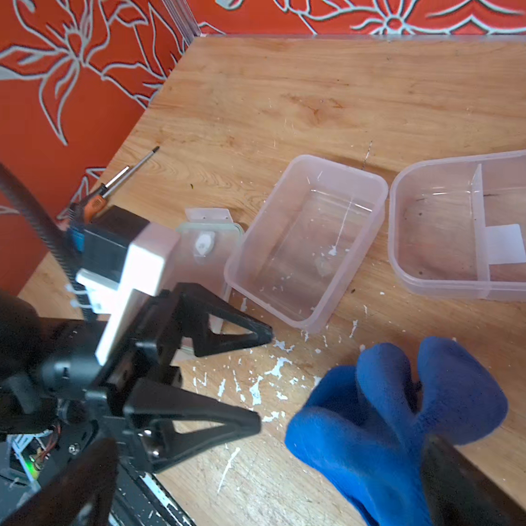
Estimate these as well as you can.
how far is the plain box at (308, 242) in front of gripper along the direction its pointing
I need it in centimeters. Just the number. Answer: 35
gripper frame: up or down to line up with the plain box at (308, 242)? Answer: down
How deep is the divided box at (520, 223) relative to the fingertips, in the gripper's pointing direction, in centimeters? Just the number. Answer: 28
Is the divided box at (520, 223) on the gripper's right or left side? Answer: right
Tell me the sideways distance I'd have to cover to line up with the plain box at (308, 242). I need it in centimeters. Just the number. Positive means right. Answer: 5
